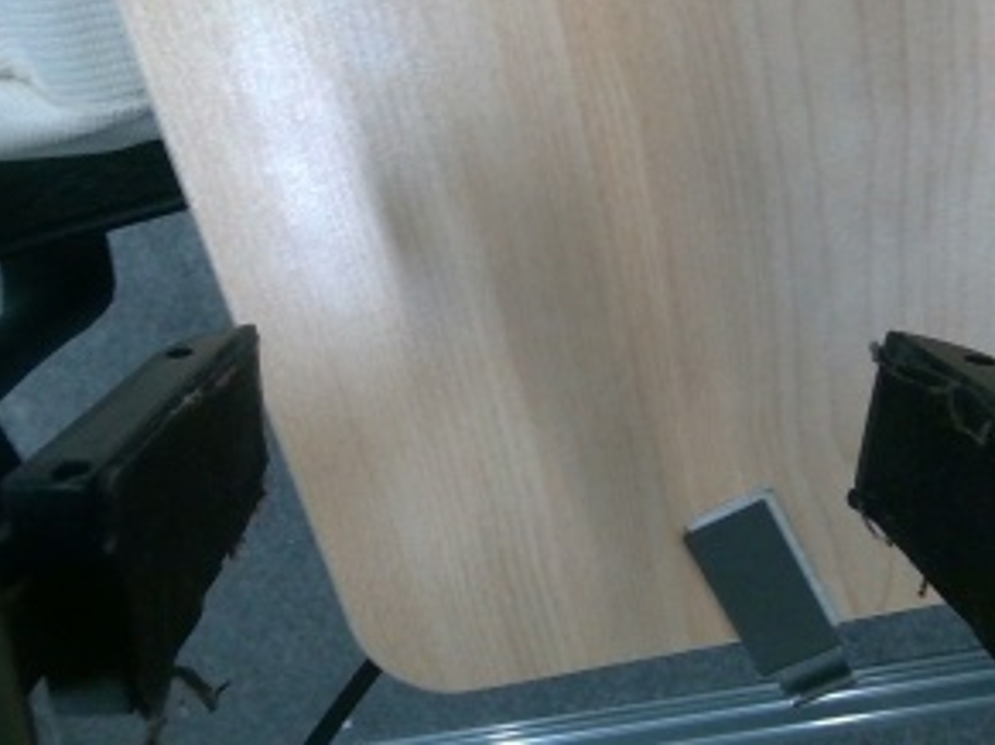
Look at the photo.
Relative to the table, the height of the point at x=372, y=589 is 0.000 metres.
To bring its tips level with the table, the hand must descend 0.043 metres.
